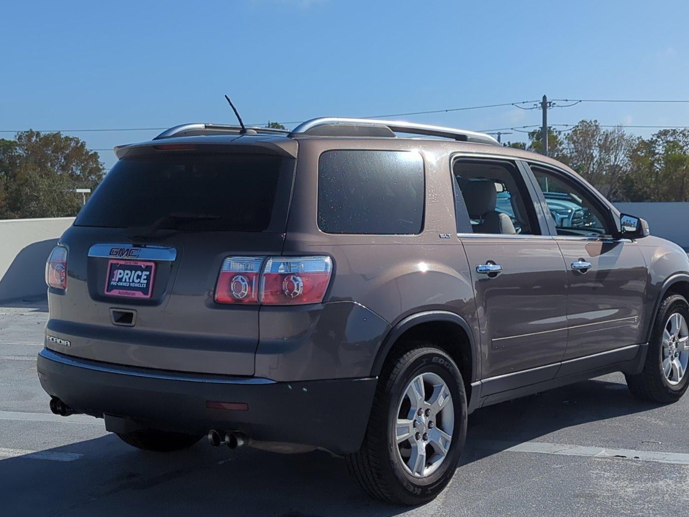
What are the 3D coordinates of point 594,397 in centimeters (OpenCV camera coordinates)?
(199, 111, 709)

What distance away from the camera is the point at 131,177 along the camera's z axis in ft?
15.4

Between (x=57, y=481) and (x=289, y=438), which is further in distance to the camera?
(x=57, y=481)

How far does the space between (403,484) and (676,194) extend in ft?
206

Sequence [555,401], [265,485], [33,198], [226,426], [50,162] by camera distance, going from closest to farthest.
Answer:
[226,426], [265,485], [555,401], [33,198], [50,162]

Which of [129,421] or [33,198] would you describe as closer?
[129,421]

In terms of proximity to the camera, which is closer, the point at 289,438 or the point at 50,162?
the point at 289,438

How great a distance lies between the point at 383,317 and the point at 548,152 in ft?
210

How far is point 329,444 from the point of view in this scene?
13.5 ft

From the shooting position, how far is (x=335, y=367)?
4087 millimetres

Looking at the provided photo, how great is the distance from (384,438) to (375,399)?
7.5 inches

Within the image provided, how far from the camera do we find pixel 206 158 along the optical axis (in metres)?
4.45

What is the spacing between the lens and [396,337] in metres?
4.29

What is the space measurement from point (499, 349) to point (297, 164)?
5.53 feet

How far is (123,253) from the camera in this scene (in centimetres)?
438

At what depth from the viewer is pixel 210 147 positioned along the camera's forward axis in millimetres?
4433

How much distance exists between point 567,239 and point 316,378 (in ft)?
8.04

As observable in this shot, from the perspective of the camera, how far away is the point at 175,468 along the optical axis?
5276 mm

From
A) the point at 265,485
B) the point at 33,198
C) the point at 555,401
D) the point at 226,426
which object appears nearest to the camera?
the point at 226,426

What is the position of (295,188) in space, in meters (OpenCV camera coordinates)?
(-0.23, -0.33, 4.22)

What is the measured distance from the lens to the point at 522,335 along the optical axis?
17.2 feet

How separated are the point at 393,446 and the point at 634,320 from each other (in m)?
2.68

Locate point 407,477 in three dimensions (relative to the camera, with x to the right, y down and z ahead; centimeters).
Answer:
(31, 109, 444)
